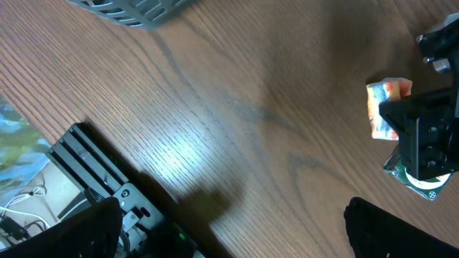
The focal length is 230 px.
Q1. So how far away from us is the teal packet in this picture (centimeters)?
A1. Looks like 28.5 cm.

Q2. Which way is the teal packet from the gripper, left or right?
A2. Pretty sure it's right.

